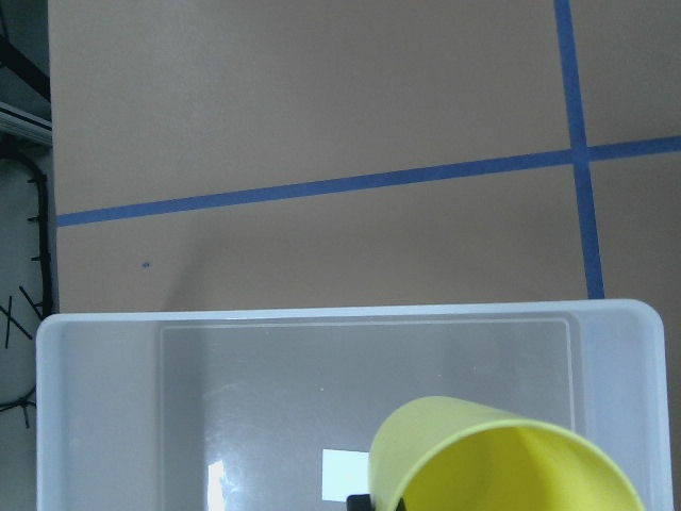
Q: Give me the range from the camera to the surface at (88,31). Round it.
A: 0.41 m
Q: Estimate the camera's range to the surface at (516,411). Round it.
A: 0.32 m
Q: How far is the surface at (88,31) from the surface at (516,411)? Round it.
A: 0.44 m
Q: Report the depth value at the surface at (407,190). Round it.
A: 0.35 m
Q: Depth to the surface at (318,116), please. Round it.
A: 0.36 m
